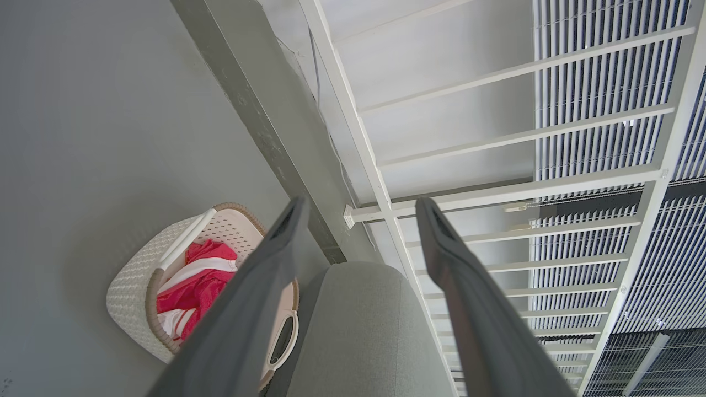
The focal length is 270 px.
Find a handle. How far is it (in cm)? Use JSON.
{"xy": [190, 233], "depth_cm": 36.5}
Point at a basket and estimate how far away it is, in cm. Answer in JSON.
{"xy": [226, 225], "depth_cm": 48.6}
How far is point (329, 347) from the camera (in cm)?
57.2
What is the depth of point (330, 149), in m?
1.017
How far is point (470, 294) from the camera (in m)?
0.068
